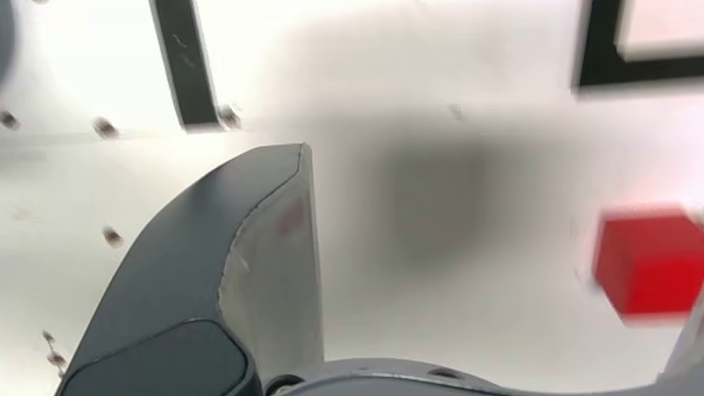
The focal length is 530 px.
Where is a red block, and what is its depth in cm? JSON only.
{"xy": [655, 256], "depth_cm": 24.8}
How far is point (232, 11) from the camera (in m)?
0.239
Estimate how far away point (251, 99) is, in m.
0.259
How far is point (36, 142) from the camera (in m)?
0.278
